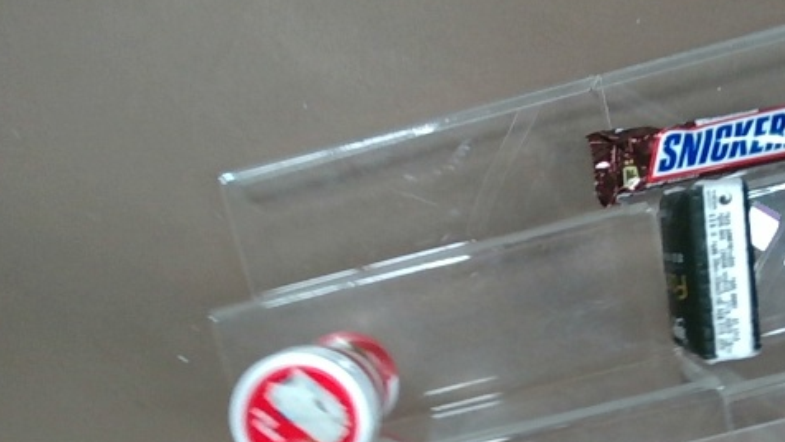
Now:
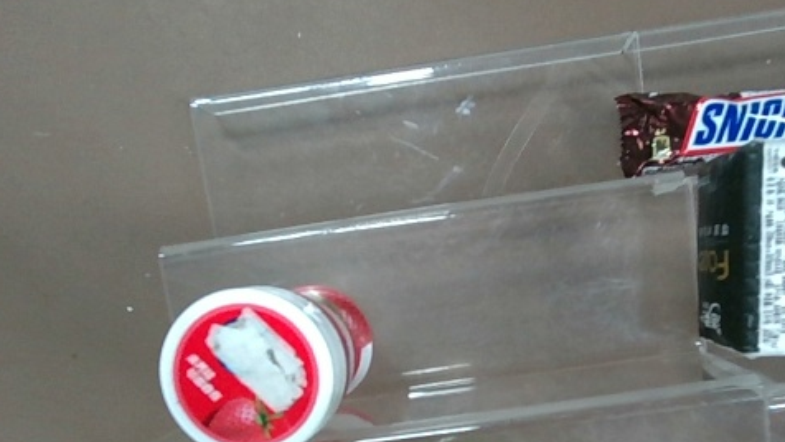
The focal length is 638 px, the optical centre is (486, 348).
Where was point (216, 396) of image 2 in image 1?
[280, 441]
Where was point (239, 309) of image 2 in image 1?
[289, 369]
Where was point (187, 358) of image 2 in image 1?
[252, 412]
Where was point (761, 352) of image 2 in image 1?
[719, 357]
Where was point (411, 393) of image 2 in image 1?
[434, 414]
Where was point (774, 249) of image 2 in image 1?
[721, 272]
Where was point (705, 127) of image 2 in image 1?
[666, 156]
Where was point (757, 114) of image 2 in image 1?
[712, 139]
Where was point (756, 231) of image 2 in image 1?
[704, 259]
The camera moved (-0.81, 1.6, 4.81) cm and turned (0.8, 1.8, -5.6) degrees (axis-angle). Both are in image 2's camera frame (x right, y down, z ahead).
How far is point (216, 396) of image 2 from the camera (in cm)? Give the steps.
In image 1: (280, 441)
Lens distortion: small
Without the rotation = (280, 441) rotated by (-0.8, -1.8, 5.6) degrees = (249, 429)
Shift in x = 249 - 216 = 33 px
Pixels from centre = 249 - 486 = -237 px
Depth = (focal length × move right - pixels from centre × move ahead) / shift = (638 × (-0.81) - (-237) × 4.81) / 33 = (-516.78 - (-1139.97)) / 33 = 623.19 / 33 = 18.9 cm
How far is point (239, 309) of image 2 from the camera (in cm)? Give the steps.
In image 1: (289, 369)
Lens distortion: small
Without the rotation = (289, 369) rotated by (-0.8, -1.8, 5.6) degrees = (265, 358)
Shift in y = 358 - 309 = 49 px
Pixels from centre = 358 - 348 = 10 px
Depth = (focal length × move down - pixels from centre × move ahead) / shift = (638 × 1.6 - 10 × 4.81) / 49 = (1020.8 - 48.1) / 49 = 972.7 / 49 = 19.9 cm
